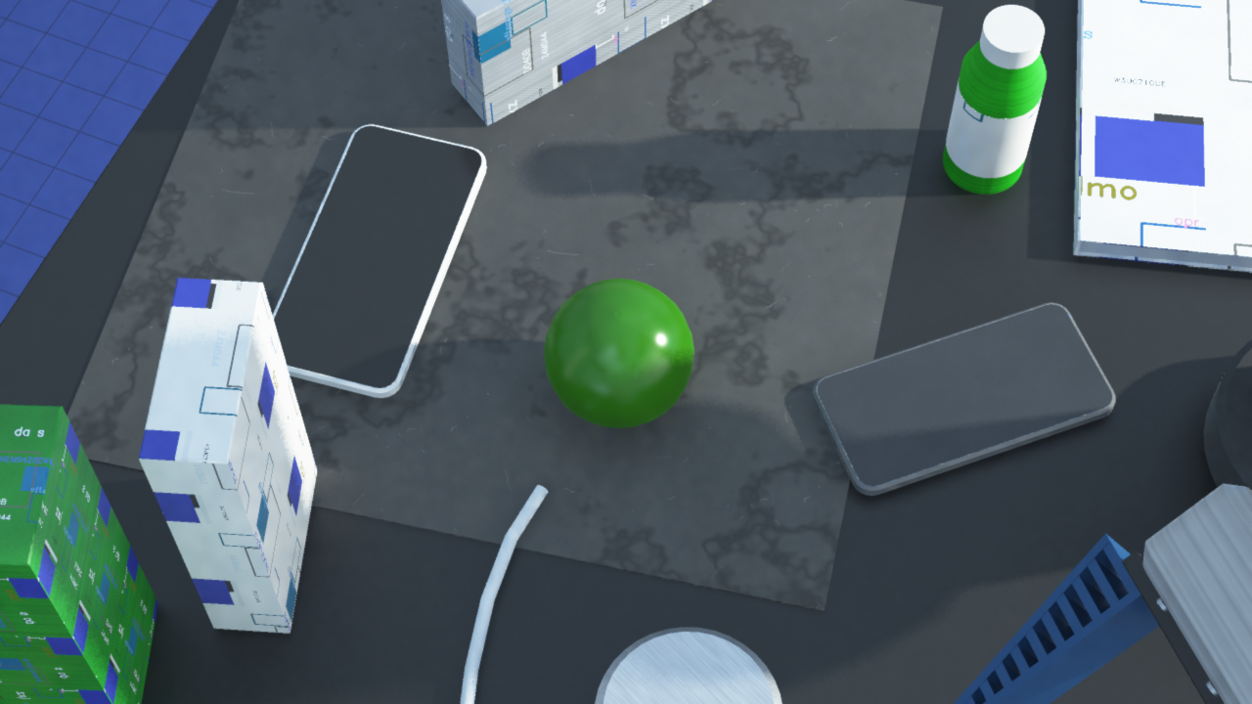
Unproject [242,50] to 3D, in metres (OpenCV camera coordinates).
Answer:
(-0.214, -0.168, 1.181)

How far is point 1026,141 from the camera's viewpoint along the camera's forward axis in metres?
1.101

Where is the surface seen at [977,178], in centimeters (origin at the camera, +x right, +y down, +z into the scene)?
(18.6, -9.2, 111.8)

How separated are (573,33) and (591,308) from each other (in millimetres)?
196

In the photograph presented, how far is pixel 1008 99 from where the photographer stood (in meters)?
1.060

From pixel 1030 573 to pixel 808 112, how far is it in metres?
0.291

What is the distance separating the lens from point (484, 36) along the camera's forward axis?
42.90 inches

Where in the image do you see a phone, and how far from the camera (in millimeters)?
(376,259), 1100 millimeters

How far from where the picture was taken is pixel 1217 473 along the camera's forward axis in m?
1.031

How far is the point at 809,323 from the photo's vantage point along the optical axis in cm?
108.8

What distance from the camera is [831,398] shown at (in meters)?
1.056

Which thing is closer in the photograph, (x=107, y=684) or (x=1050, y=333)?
(x=107, y=684)

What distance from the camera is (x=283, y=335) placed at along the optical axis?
107.7 cm

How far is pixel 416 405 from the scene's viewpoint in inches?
41.94

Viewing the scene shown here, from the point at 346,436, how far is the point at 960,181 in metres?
0.352

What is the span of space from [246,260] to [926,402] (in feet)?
1.183

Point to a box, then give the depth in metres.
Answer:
(231,454), 0.857 metres

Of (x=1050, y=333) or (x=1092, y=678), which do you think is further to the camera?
(x=1050, y=333)

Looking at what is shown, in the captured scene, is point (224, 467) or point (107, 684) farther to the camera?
point (107, 684)
